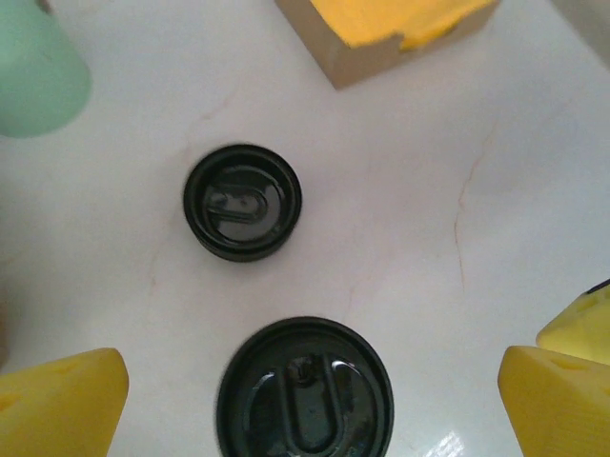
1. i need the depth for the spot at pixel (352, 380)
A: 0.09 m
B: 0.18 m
B
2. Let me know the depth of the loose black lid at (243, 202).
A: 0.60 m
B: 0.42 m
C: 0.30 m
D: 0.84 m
C
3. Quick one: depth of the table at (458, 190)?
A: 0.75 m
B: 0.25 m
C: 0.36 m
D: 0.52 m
C
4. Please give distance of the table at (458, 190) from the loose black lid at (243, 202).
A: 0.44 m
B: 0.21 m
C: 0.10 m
B
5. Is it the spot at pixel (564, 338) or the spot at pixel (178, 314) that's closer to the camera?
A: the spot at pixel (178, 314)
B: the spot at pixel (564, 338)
B
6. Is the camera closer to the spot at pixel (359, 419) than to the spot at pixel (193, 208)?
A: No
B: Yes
B
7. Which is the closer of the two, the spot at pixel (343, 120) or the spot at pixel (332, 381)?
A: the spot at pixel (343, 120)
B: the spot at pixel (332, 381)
B
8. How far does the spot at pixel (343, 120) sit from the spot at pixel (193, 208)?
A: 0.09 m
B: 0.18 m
B
